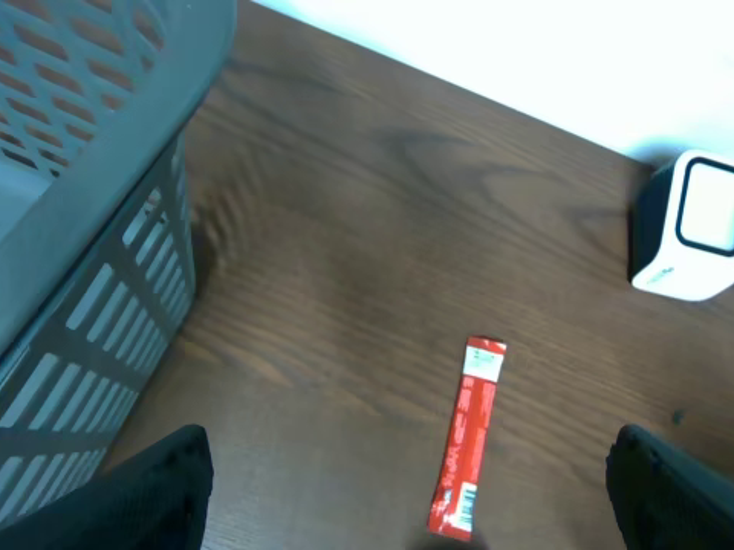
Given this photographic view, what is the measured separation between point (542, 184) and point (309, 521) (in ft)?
1.241

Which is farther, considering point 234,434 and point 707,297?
point 707,297

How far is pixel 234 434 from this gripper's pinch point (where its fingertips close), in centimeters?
31.3

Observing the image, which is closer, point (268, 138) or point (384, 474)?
point (384, 474)

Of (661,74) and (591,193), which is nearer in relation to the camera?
(661,74)

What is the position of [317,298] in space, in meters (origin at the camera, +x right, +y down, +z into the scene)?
(-0.041, 0.020, 0.422)

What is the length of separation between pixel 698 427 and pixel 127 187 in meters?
0.502

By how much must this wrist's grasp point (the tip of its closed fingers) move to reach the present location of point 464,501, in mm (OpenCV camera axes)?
(68, 142, 283)

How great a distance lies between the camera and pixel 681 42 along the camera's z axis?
407mm

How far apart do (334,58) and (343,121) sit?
0.254 ft

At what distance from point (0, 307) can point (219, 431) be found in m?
0.278

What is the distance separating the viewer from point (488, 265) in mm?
458

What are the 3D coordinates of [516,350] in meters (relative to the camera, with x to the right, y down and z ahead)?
(0.133, 0.067, 0.433)

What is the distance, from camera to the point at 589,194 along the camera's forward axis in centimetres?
50.6

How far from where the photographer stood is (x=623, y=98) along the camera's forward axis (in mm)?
476

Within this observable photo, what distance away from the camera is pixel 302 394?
1.292 feet

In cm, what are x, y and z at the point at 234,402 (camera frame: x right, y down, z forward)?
(-9.9, 9.7, 38.5)

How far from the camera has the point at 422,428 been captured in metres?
0.398

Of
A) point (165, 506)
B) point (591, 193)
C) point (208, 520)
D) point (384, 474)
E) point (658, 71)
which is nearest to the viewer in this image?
point (165, 506)

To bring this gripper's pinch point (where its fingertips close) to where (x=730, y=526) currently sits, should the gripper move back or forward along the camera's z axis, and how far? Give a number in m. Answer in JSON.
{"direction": "back", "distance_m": 0.037}

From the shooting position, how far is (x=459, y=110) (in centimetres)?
51.7

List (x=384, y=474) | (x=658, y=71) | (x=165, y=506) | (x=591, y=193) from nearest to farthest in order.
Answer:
(x=165, y=506), (x=384, y=474), (x=658, y=71), (x=591, y=193)

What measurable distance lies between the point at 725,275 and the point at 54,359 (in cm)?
50.7

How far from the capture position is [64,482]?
0.292 m

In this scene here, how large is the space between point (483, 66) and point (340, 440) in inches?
15.24

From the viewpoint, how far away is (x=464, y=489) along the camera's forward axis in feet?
1.252

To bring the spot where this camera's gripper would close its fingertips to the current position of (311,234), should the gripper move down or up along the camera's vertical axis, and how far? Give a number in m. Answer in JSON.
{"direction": "up", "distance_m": 0.069}
